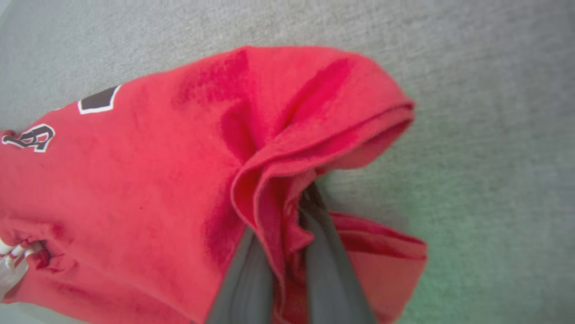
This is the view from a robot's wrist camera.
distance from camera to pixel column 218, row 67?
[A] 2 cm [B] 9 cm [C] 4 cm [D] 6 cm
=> B
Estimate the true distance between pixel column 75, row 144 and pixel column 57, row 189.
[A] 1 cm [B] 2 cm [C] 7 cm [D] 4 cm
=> D
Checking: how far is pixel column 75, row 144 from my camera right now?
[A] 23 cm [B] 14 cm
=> B
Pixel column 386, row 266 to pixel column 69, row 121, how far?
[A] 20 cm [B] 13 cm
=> A
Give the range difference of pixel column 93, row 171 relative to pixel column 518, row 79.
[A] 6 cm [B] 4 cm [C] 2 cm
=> A
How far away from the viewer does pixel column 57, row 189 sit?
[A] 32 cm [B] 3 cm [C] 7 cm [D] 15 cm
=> D
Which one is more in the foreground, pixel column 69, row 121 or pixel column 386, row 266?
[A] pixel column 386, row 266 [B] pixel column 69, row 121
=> A
